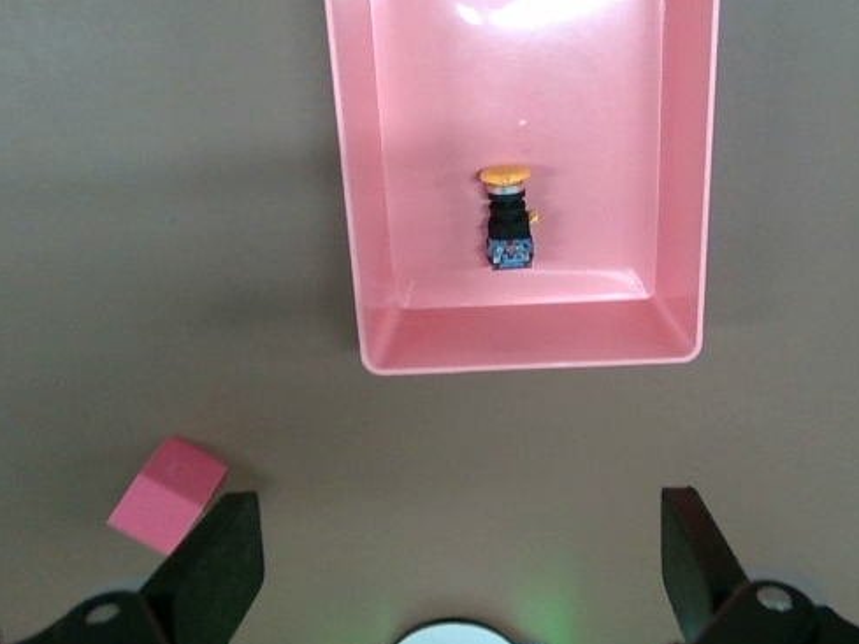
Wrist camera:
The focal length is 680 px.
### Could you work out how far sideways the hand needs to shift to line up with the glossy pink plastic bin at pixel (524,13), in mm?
28 millimeters to the right

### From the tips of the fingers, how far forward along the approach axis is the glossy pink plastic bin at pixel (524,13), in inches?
About 14.4 inches

